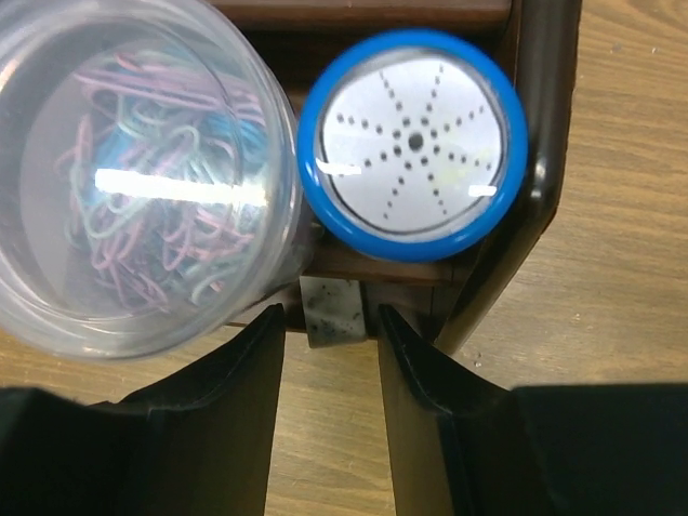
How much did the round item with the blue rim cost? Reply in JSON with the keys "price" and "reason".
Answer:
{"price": null, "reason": "I can't tell what it cost from the picture."}
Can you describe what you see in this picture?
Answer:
My black gripper fingers are on either side of a small speckled block beside a dark brown holder, with a clear container of pastel paper clips and a blue-rimmed round item with a dotted white top, all on a wood-grain surface.
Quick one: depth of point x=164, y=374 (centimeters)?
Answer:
20.7
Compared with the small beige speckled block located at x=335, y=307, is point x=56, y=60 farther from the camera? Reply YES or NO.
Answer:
NO
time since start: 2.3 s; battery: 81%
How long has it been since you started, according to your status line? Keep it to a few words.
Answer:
2.3 seconds
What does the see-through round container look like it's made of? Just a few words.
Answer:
Clear plastic, it seems
